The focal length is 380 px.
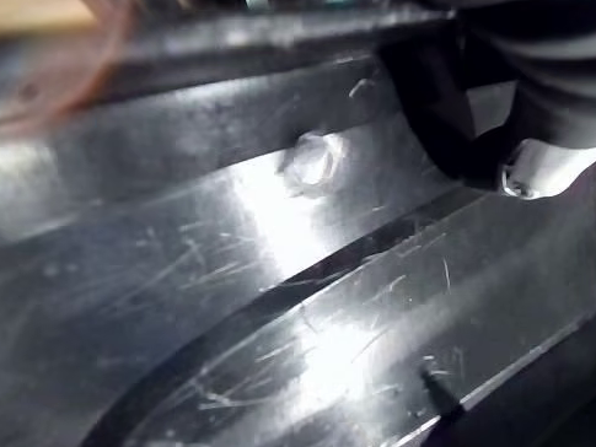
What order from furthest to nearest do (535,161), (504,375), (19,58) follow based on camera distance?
(504,375) → (535,161) → (19,58)

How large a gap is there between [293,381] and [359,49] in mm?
111

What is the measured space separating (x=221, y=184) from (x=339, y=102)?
3.5 centimetres

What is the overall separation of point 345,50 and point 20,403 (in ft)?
0.317

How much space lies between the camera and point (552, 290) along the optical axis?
0.523ft

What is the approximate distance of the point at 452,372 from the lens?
0.529 feet

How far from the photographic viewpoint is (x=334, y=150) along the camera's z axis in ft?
0.311

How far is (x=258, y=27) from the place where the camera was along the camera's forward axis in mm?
73

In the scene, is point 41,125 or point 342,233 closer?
point 41,125

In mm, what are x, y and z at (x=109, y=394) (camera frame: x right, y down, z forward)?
(-38, 35, 83)

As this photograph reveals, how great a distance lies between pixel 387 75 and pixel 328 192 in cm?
3.7

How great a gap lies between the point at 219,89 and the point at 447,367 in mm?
146

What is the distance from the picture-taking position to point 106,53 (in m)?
0.073

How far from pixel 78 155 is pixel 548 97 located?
8.9cm

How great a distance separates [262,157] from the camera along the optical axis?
3.41 inches

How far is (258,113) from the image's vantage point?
0.083 metres

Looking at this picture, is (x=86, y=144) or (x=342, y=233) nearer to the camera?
(x=86, y=144)

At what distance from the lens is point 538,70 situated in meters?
0.067

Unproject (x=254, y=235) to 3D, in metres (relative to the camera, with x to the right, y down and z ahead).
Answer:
(-0.009, 0.003, 0.089)

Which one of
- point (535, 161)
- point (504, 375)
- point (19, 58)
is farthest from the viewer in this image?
point (504, 375)

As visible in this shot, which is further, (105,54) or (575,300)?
(575,300)

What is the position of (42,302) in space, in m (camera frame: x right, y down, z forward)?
(-0.045, 0.014, 0.074)

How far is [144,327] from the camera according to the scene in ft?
0.268
